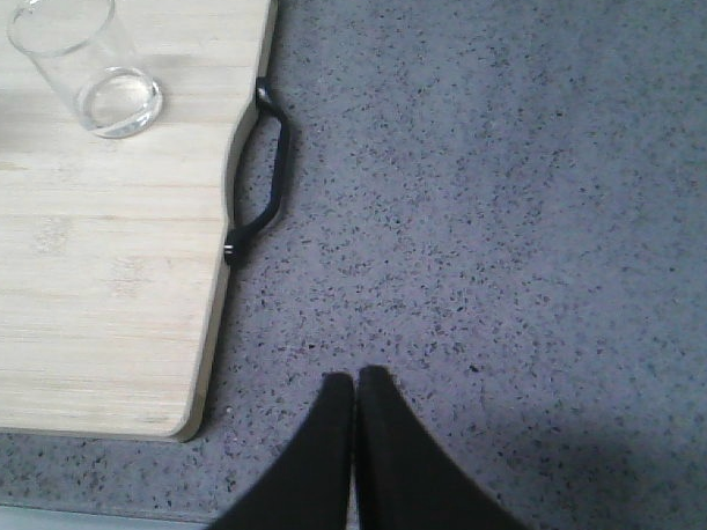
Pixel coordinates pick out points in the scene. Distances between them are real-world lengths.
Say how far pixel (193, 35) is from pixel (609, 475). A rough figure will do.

0.31 metres

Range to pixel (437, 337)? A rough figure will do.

0.26 metres

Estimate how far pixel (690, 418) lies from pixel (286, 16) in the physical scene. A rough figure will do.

0.31 metres

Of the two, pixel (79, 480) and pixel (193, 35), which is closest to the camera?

Pixel (79, 480)

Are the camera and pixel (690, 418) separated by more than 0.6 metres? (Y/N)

N

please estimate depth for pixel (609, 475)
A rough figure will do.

0.22 metres

